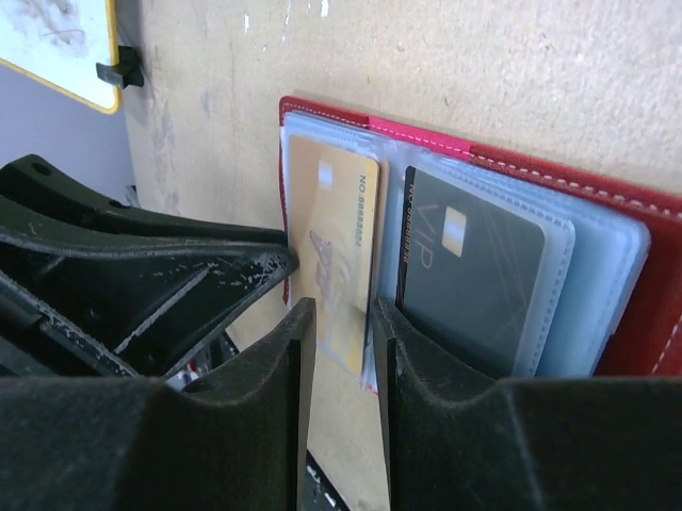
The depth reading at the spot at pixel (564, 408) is 33 millimetres.
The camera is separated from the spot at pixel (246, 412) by 45 millimetres.
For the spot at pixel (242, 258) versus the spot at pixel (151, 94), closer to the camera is the spot at pixel (242, 258).
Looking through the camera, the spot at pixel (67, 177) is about 184 millimetres away.
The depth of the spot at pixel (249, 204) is 247 millimetres.
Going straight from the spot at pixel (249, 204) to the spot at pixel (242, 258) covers 80 millimetres.
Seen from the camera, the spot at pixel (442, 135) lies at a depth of 115 millimetres.
